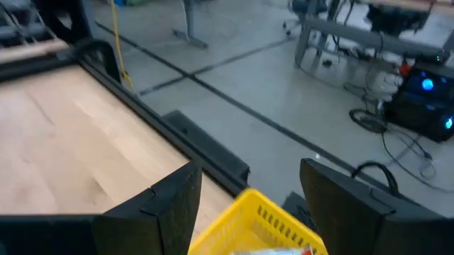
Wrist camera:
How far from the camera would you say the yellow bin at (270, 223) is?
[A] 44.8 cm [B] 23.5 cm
B
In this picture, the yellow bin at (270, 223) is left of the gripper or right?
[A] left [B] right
B
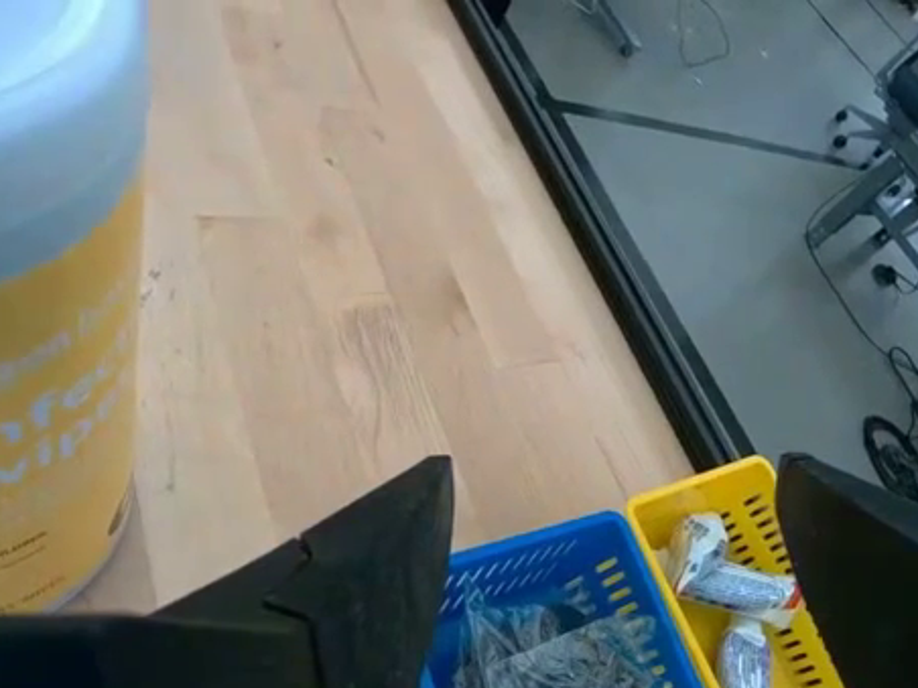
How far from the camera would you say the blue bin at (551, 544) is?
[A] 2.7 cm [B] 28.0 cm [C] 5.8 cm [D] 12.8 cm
B
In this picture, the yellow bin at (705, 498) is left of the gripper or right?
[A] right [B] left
A
